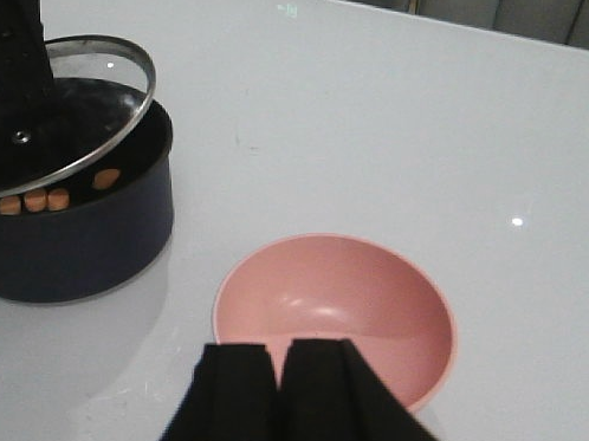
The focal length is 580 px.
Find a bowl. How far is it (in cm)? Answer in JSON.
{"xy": [311, 285], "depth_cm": 39.3}
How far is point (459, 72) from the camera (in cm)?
68.7
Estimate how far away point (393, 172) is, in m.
0.533
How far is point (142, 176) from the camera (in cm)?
36.8
